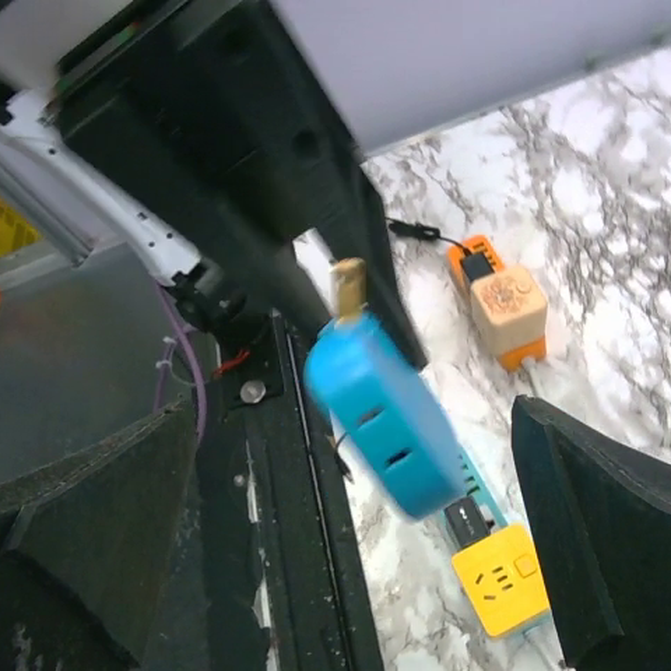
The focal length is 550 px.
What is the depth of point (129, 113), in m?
0.140
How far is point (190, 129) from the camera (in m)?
0.152
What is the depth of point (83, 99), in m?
0.141
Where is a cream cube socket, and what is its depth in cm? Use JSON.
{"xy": [508, 297], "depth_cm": 50.0}
